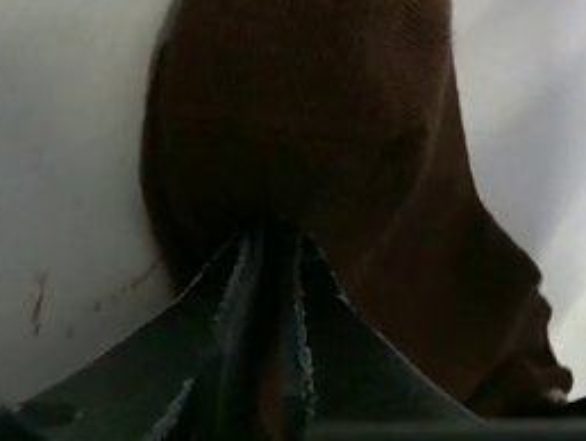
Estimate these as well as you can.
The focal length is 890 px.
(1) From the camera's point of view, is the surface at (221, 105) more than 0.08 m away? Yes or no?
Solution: Yes.
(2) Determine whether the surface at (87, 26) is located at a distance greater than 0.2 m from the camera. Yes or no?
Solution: No.
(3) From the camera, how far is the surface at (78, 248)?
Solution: Approximately 0.128 m.
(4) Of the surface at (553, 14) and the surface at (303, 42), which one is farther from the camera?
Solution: The surface at (553, 14), by depth.
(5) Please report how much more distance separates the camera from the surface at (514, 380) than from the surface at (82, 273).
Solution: 0.095 m.
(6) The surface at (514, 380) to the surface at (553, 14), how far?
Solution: Around 0.094 m.
